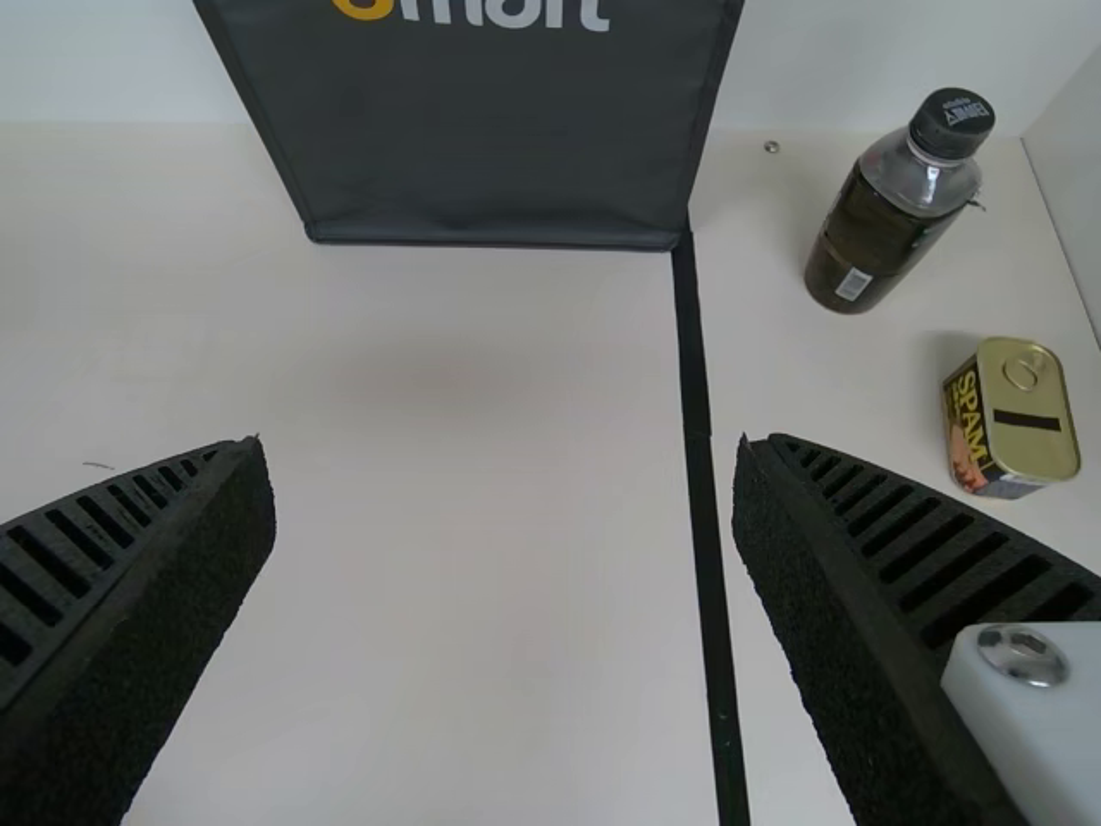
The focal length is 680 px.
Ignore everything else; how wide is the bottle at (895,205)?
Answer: 7.2 centimeters
